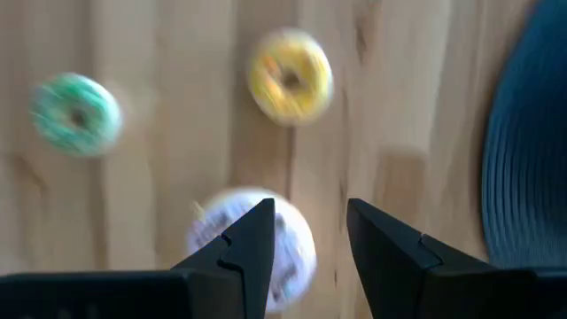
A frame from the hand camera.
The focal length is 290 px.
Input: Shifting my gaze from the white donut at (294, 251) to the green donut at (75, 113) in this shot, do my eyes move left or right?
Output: left
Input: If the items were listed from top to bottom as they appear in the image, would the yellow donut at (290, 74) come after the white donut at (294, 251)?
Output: no
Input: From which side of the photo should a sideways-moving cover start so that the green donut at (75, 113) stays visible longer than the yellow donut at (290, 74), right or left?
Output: right
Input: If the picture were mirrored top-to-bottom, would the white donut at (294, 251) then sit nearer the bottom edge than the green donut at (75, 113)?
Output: no
